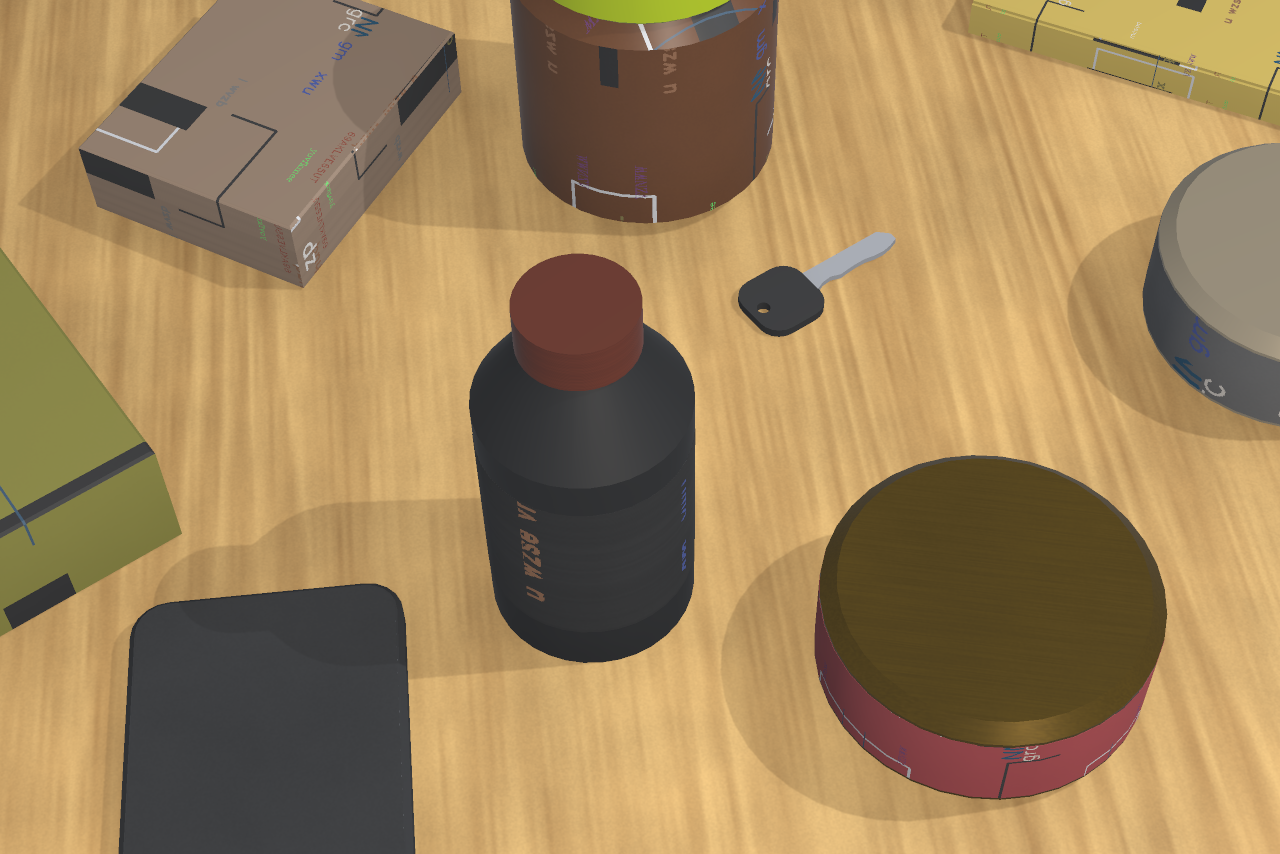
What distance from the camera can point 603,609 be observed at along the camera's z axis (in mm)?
520

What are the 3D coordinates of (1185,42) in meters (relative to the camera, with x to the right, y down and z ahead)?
(0.173, -0.122, 0.660)

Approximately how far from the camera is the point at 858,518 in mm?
524

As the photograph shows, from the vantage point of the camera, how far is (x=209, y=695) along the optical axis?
527 millimetres

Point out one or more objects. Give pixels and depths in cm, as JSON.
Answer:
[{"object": "can", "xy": [987, 626], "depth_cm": 50.4}, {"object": "key", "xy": [801, 290], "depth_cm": 61.3}]

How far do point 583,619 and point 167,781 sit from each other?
4.31 inches

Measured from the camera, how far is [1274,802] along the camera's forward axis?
1.681ft

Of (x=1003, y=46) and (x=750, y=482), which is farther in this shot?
(x=1003, y=46)

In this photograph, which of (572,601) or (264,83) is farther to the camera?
(264,83)

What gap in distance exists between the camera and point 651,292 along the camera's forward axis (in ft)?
2.025

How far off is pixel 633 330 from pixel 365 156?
190 mm

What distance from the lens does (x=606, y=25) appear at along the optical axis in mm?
572

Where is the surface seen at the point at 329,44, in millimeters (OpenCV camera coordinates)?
(-96, -119, 646)

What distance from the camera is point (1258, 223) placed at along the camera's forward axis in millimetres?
582

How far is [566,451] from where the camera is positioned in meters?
0.476

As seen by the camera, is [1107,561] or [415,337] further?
[415,337]

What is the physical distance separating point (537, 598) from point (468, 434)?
3.14 inches
